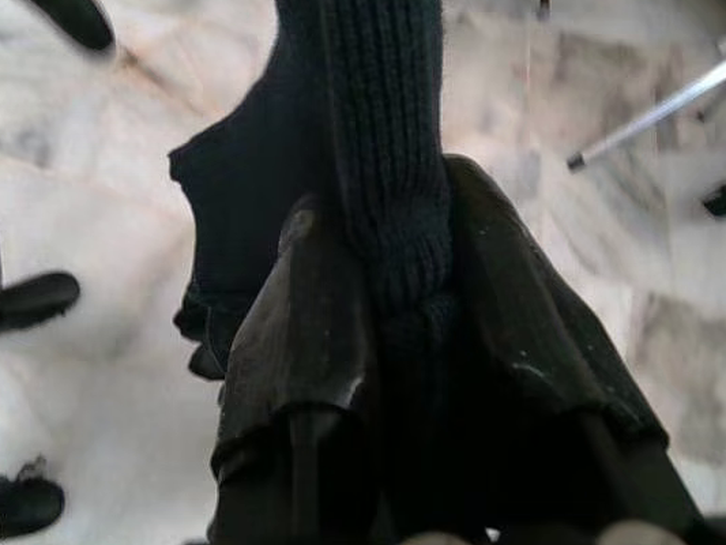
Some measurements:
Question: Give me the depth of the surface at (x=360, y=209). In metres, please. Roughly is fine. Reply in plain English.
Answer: Measured from the camera, the surface at (x=360, y=209) is 0.07 metres away.

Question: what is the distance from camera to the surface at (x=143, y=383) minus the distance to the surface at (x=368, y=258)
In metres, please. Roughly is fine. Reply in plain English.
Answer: How much farther the surface at (x=143, y=383) is than the surface at (x=368, y=258) from the camera: 0.73 metres.

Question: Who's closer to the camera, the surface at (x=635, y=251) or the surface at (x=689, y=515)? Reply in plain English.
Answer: Of the surface at (x=635, y=251) and the surface at (x=689, y=515), the camera is closer to the surface at (x=689, y=515).

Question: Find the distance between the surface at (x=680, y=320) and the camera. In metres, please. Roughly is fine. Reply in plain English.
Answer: The range from the camera to the surface at (x=680, y=320) is 1.09 metres.

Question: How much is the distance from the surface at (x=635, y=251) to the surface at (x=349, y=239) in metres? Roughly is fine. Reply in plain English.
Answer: The direct distance between the surface at (x=635, y=251) and the surface at (x=349, y=239) works out to 1.17 metres.

